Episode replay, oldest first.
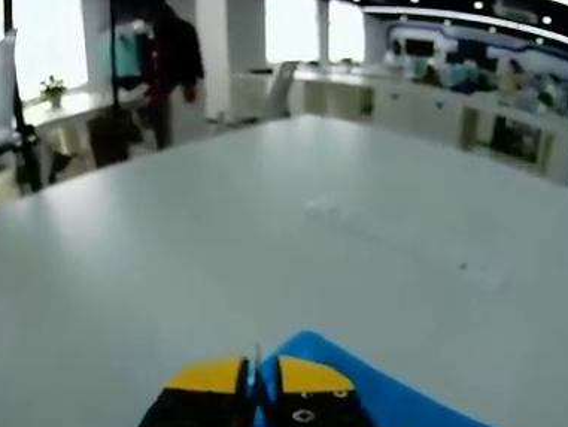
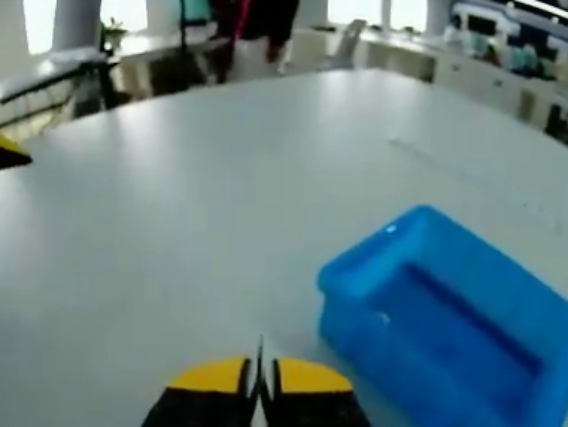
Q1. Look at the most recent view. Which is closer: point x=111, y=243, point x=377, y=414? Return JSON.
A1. {"estimate": "point x=377, y=414"}

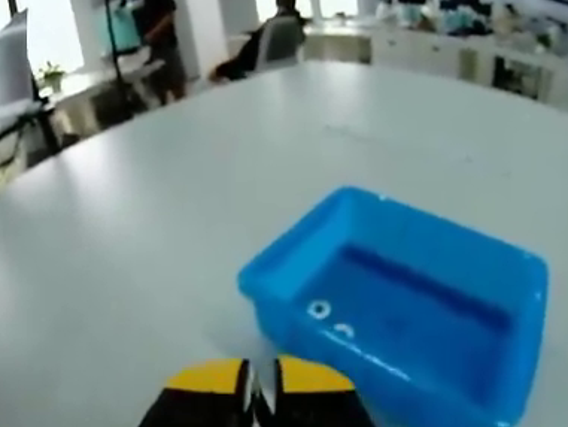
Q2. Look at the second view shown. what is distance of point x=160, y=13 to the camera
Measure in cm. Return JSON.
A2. {"estimate_cm": 322.6}

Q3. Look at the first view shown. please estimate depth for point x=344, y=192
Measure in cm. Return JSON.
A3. {"estimate_cm": 52.2}

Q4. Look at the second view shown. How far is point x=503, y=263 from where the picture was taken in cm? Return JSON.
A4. {"estimate_cm": 18.6}

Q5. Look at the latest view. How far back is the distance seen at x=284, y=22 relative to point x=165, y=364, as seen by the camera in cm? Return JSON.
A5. {"estimate_cm": 136.9}

